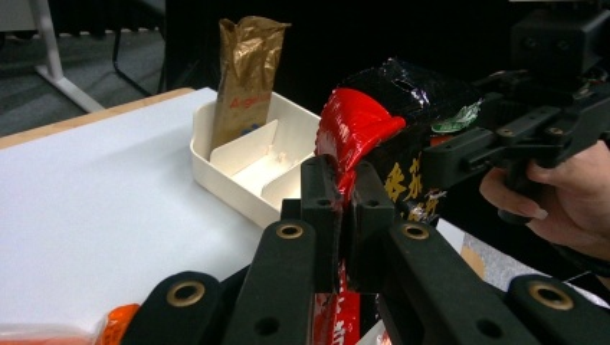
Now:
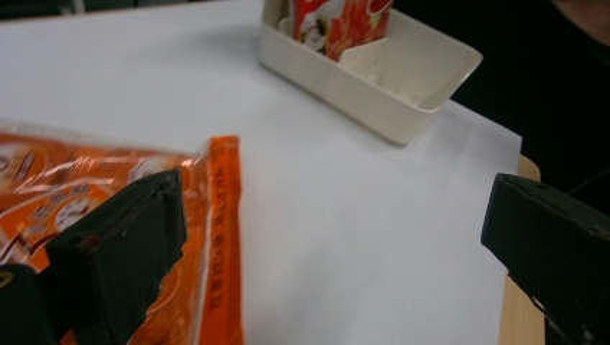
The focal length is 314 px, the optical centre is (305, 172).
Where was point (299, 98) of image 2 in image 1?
[231, 221]
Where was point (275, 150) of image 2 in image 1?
hidden
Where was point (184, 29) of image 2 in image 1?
[122, 145]
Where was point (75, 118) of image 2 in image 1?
out of view
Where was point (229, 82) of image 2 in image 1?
[156, 213]
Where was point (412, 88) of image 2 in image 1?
hidden
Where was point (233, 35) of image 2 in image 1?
[174, 144]
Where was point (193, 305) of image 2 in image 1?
out of view
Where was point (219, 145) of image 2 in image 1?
[116, 327]
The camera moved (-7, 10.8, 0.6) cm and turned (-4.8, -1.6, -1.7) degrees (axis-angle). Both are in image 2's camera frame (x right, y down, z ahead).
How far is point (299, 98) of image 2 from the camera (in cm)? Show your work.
Match in image 1: (231, 221)
Lens distortion: small
With the camera's turn undone = (231, 221) rotated by (4.8, 1.6, 1.7) degrees = (240, 192)
Parallax in y = 192 - 98 = 94 px
Pixels from centre = 192 - 172 = 20 px
Depth = (focal length · move down - pixels from centre · move ahead) / parallax = (314 · 10.8 - 20 · 0.6) / 94 = (3391.2 - 12) / 94 = 3379.2 / 94 = 35.9 cm
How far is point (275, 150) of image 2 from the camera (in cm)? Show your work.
Match in image 1: hidden, so can't triangulate
Depth by eye ≈ 27.9 cm
